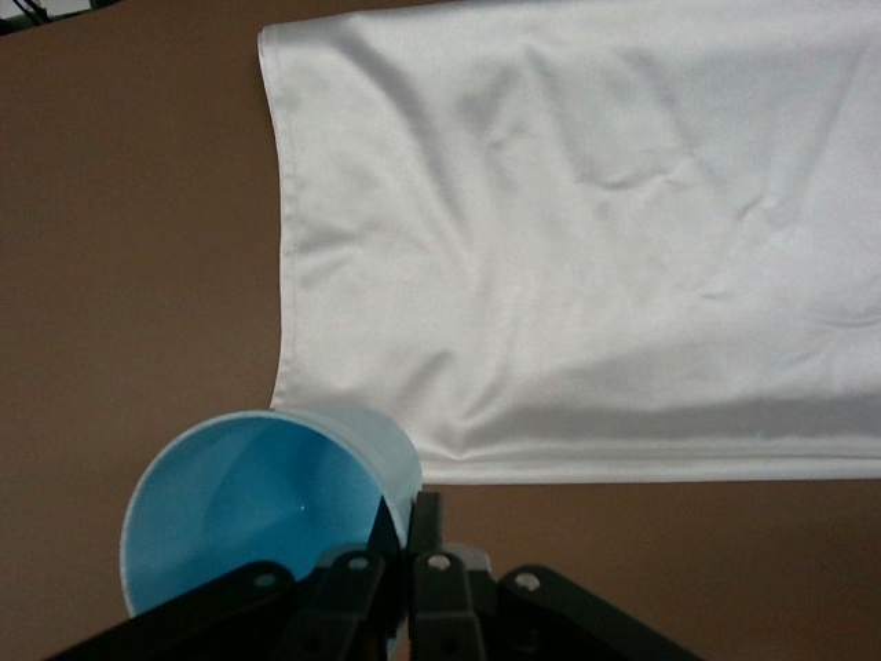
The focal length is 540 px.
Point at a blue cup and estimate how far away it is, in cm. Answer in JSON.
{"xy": [255, 485], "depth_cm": 18.5}
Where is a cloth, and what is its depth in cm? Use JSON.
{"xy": [582, 226], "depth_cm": 38.1}
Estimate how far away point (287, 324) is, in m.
0.403
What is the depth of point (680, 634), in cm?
36.7
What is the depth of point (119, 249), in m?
0.420
